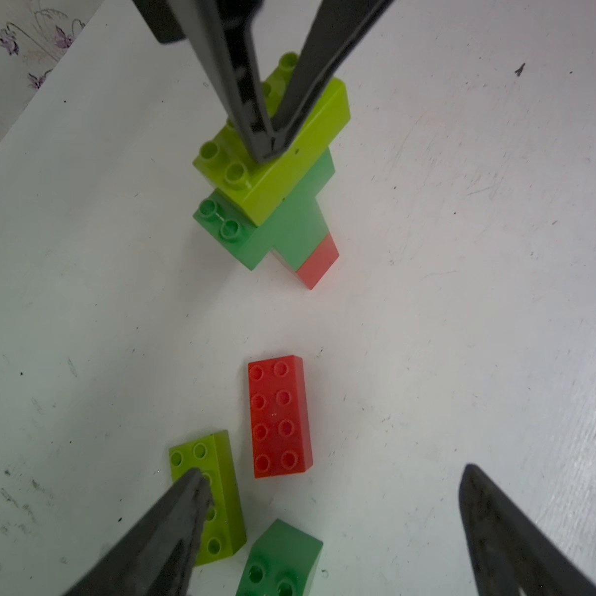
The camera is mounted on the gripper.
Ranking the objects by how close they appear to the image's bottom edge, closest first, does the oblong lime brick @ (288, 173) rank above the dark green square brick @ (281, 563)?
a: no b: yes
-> a
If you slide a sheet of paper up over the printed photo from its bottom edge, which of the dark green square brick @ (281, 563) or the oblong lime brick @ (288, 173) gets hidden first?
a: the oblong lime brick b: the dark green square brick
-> b
